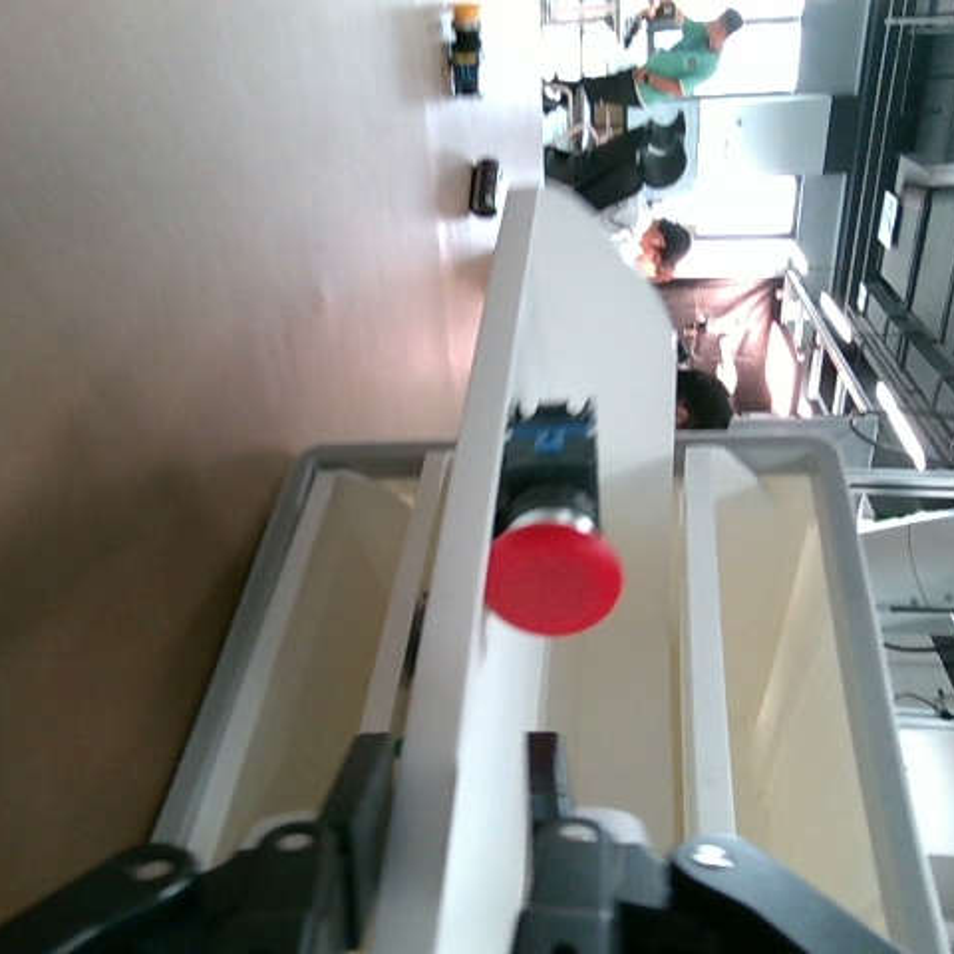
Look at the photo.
### Report the horizontal and vertical correction that brings the gripper in line with the button at (555, 567).
0.022 m to the right and 0.039 m up

